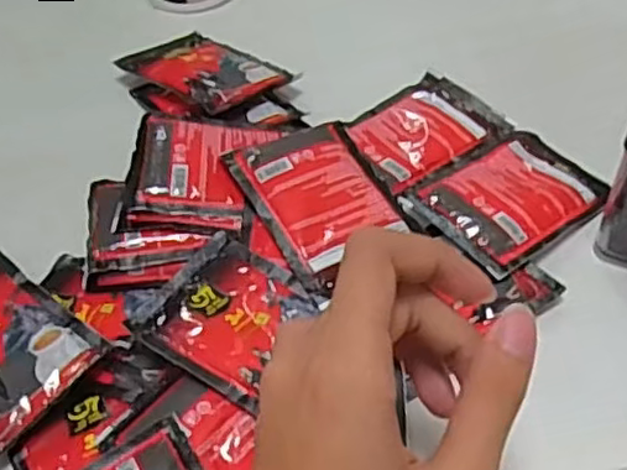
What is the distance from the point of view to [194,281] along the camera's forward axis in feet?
1.157

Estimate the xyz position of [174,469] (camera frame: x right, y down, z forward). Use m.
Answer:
(-0.052, 0.088, 0.291)

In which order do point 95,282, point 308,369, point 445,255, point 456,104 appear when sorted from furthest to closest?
point 456,104
point 95,282
point 445,255
point 308,369

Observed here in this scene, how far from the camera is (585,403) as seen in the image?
0.327 metres

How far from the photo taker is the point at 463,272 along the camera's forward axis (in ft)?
0.833

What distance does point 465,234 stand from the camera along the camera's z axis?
0.376 metres

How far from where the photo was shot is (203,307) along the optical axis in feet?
1.111

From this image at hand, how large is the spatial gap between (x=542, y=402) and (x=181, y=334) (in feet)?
0.503

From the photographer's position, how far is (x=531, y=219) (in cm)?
38.3

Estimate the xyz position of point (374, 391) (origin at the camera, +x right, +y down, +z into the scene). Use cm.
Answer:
(1.7, 4.3, 21.5)

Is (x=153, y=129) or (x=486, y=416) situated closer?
(x=486, y=416)

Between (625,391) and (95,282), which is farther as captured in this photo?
(95,282)

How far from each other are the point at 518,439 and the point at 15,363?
21.5 cm

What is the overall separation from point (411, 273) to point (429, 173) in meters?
0.182

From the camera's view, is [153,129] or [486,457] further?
[153,129]

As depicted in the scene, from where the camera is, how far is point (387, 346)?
22.4cm

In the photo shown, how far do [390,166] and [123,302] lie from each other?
0.520 ft

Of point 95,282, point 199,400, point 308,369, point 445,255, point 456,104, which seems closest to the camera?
point 308,369

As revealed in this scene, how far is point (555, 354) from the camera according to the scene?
1.125 feet

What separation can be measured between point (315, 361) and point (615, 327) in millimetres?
189

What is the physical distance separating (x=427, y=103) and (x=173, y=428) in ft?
0.807

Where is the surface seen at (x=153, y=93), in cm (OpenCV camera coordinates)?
(-9.6, -8.5, 46.4)

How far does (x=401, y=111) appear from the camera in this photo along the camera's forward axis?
1.476 ft
